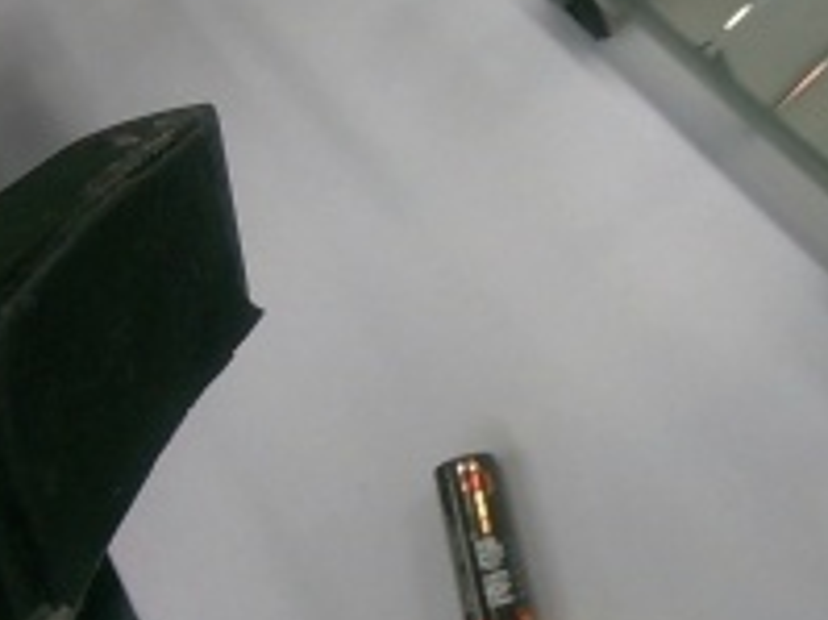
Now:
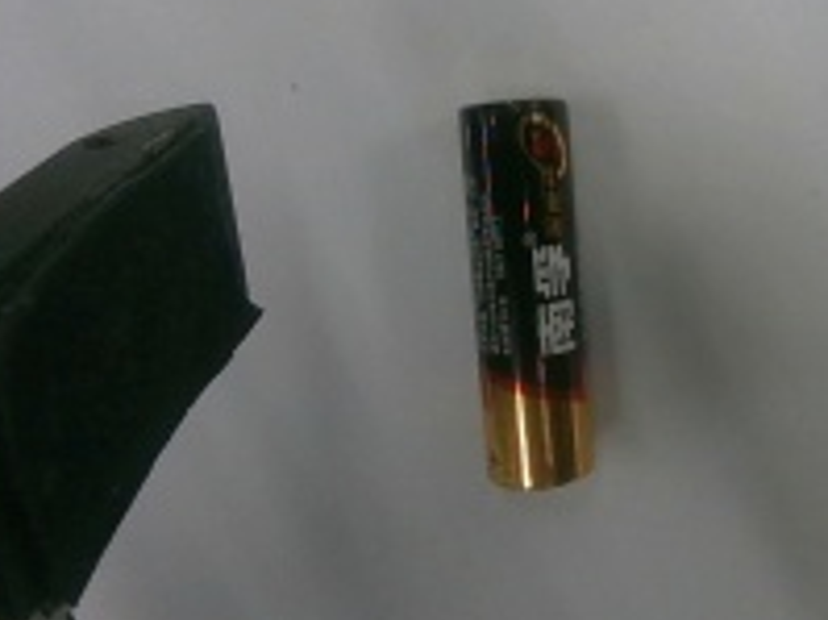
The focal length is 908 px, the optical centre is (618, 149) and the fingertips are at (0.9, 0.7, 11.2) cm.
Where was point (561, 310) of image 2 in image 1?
[499, 577]
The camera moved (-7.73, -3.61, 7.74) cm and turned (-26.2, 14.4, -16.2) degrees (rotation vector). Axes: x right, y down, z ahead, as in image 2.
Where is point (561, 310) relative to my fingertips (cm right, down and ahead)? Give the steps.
Match in image 1: (499, 577)
Lens distortion: small
With the camera's turn undone = (499, 577) rotated by (26.2, -14.4, 16.2) degrees = (217, 70)
Parallax in x = 217 - 561 = -344 px
Pixels from centre = 217 - 618 = -401 px
Depth = (focal length × move right - pixels from centre × move ahead) / parallax = (908 × (-7.73) - (-401) × 7.74) / (-344) = (-7018.84 - (-3103.74)) / (-344) = -3915.1 / (-344) = 11.4 cm
Right of the camera = (x - centre x) × depth / focal length = (561 - 618) × 11.4 / 908 = -0.7 cm
Down from the camera = (y - centre y) × depth / focal length = (310 - 149) × 11.4 / 908 = 2.0 cm
From the fingertips = (right, down, depth) - fingertips = (-0.7, 2.0, 11.4) - (0.9, 0.7, 11.2) = (-1.6, 1.3, 0.2) cm
Between the fingers? maybe
